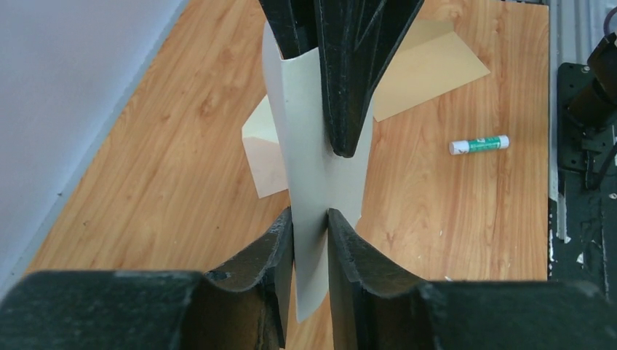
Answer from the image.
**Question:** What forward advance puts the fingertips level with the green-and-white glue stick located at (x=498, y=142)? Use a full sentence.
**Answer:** The gripper's remaining advance to be level with the green-and-white glue stick located at (x=498, y=142) is 0.251 m.

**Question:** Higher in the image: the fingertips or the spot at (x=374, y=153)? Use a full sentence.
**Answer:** The spot at (x=374, y=153) is higher in the image.

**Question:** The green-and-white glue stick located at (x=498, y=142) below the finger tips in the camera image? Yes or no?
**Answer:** No.

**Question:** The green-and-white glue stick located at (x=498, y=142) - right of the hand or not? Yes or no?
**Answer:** Yes

